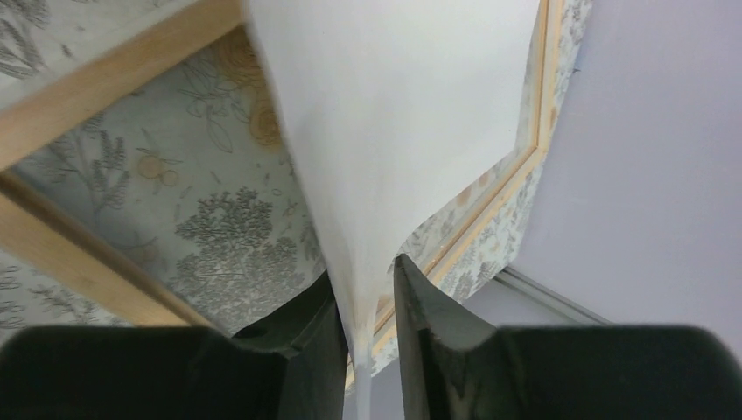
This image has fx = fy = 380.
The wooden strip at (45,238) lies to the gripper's left.
